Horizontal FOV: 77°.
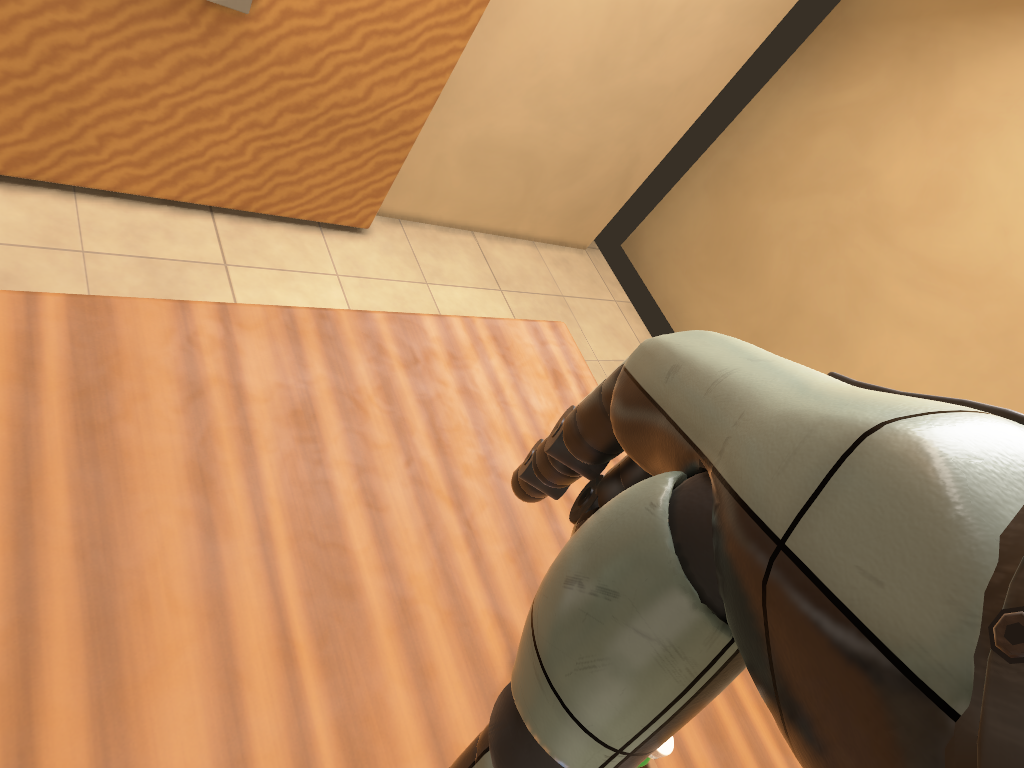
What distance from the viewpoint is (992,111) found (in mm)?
1857

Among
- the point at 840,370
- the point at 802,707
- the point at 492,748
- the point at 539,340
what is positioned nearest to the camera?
the point at 802,707

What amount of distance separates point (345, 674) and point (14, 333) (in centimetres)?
33.3

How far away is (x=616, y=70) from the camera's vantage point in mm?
1947

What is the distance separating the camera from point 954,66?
1925mm

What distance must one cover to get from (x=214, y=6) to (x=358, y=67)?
1.068ft

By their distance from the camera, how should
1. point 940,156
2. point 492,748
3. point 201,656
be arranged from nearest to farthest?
point 492,748
point 201,656
point 940,156

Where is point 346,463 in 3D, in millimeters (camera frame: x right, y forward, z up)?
(-138, 534, -66)

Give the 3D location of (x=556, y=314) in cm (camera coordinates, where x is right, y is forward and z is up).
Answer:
(16.0, 229.4, 24.9)

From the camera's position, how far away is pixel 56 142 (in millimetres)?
1374

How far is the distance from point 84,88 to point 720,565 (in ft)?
5.396

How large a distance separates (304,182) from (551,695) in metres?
1.816

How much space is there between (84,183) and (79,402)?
1325 millimetres

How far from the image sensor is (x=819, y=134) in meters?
2.231

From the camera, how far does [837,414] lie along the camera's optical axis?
0.074m

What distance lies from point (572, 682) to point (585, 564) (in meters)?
0.017

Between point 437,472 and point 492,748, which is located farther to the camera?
point 437,472

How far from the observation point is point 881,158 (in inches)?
82.01

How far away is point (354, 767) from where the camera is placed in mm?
407

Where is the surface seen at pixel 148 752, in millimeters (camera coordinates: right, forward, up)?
(-203, 357, -206)

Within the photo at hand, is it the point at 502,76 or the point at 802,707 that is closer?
the point at 802,707

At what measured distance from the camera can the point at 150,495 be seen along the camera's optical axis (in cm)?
43.6

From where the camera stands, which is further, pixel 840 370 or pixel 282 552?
pixel 840 370
